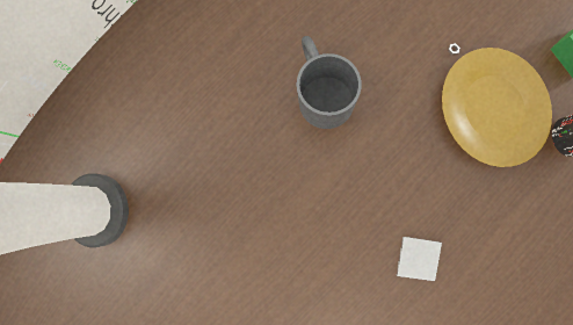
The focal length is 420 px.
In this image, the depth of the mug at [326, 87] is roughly 493 millimeters.
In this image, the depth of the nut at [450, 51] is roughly 487 millimeters.
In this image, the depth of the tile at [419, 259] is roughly 463 millimeters.
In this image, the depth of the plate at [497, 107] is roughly 477 millimeters.
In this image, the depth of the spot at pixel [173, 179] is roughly 498 millimeters.
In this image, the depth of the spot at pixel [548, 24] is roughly 488 millimeters.
